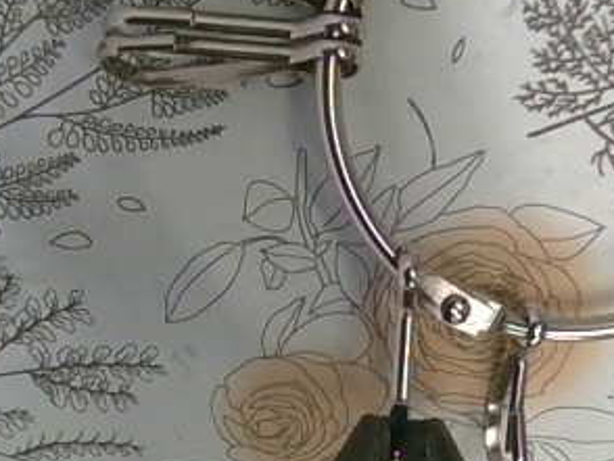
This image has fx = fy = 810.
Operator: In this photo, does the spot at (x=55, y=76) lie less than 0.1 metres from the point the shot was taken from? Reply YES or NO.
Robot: NO.
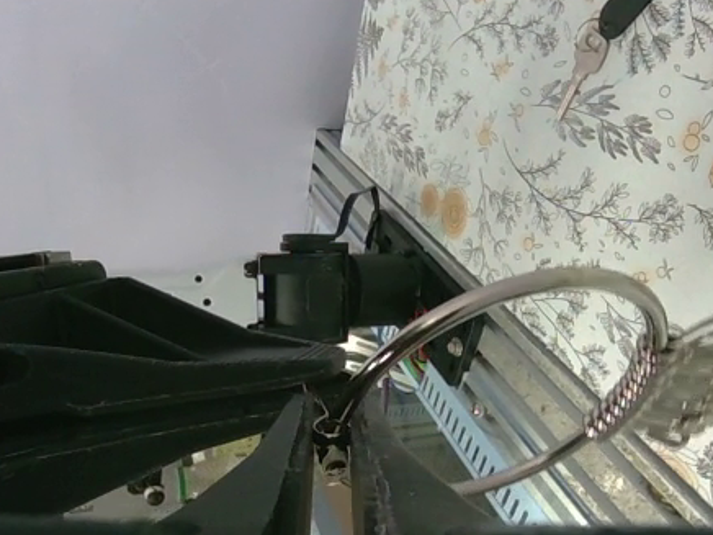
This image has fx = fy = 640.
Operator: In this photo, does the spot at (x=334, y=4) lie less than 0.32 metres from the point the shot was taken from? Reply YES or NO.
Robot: NO.
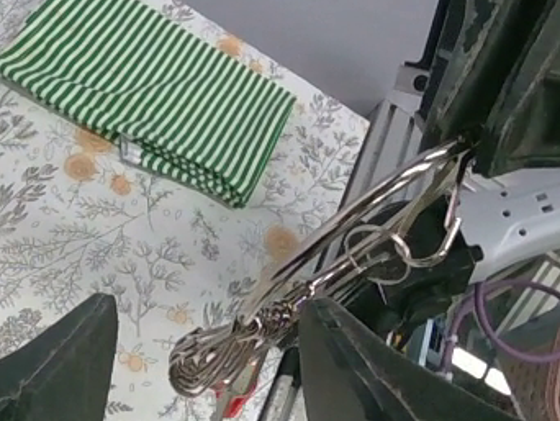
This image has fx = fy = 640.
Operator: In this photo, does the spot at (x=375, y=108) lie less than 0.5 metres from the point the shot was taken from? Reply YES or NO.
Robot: NO.
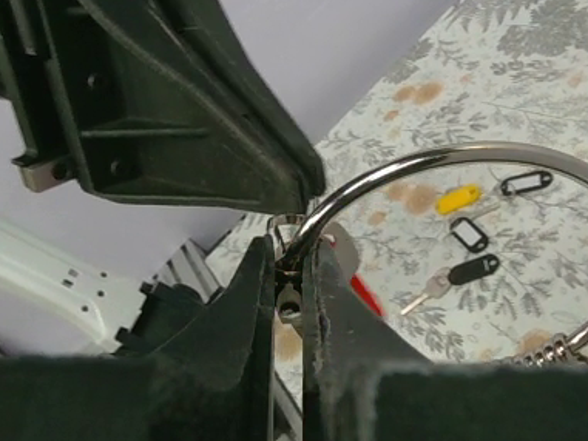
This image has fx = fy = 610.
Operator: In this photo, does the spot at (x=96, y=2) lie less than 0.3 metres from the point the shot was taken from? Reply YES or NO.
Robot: YES.
